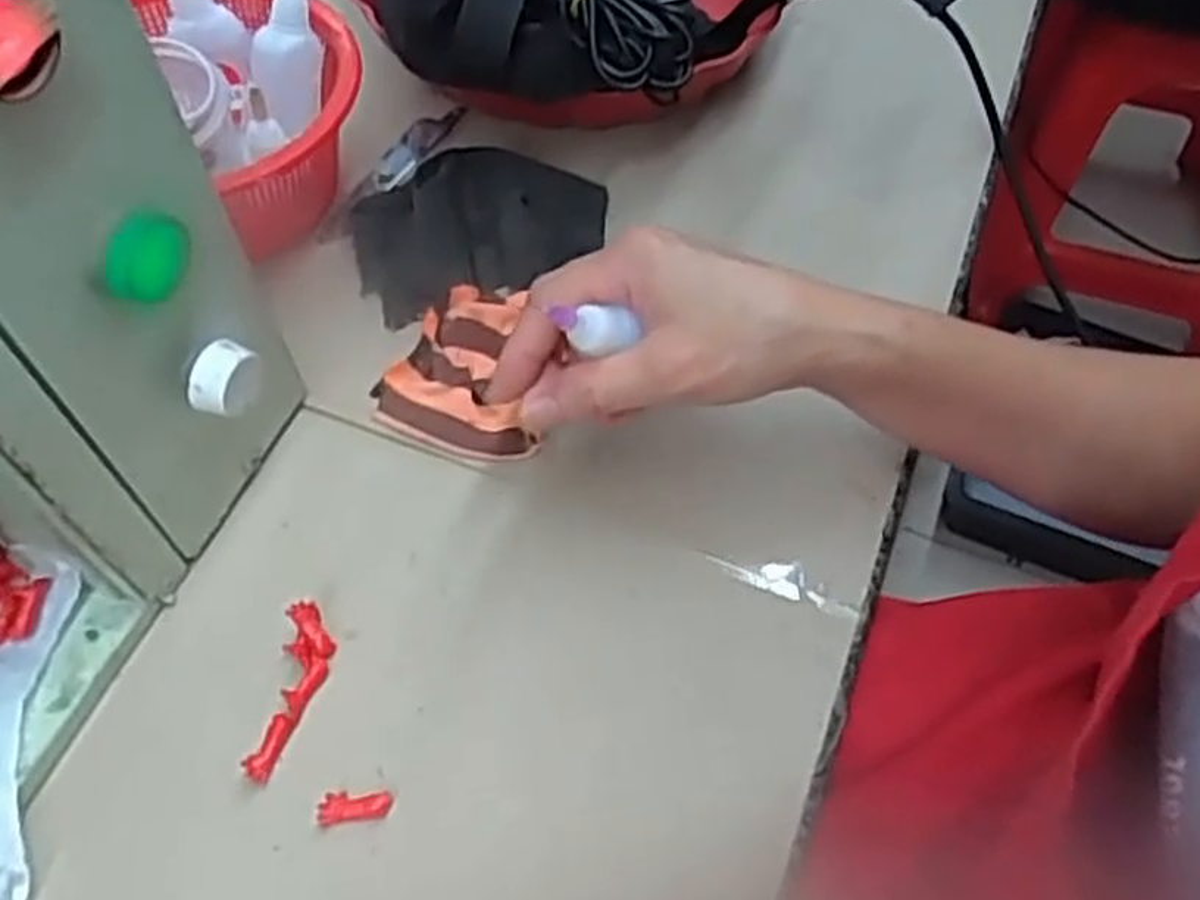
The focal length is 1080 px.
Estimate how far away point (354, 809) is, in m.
0.361
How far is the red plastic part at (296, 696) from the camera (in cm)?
38.5
